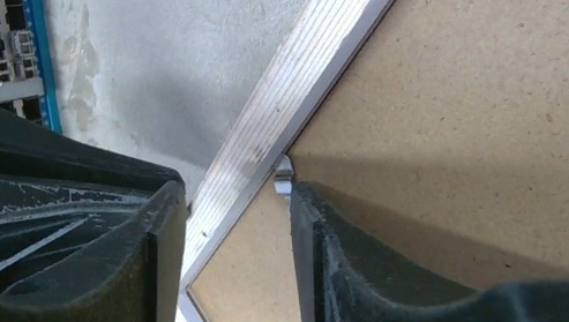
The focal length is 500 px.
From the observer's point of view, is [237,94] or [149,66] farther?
[149,66]

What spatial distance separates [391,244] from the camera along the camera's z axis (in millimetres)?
138

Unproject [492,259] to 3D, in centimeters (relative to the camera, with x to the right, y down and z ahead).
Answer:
(4.7, 2.2, 12.0)

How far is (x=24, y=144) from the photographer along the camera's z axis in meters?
0.152

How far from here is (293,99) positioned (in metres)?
0.136

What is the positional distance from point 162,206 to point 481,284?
78 millimetres

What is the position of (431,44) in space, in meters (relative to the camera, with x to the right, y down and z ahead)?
(0.033, -0.027, 0.116)

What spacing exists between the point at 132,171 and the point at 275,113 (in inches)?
2.44

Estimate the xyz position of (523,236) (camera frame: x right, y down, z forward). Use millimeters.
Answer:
(51, 16, 113)

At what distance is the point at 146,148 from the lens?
0.772 ft

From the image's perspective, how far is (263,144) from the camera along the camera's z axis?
148mm

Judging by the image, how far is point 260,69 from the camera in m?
0.168

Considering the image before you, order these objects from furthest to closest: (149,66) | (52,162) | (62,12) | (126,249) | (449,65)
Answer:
(62,12) > (149,66) > (52,162) > (449,65) > (126,249)

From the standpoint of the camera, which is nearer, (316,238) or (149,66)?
(316,238)

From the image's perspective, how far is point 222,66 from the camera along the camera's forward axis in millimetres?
181

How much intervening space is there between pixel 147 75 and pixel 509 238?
0.160 metres

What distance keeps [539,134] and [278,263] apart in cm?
9.5

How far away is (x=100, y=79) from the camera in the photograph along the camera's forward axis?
249mm

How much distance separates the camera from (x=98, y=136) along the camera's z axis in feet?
0.878

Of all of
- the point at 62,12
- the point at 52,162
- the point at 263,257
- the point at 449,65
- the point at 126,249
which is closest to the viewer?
the point at 126,249

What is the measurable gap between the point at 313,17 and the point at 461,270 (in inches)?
2.82

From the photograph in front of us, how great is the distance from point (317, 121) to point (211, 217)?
58 millimetres

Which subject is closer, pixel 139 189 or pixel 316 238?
pixel 316 238
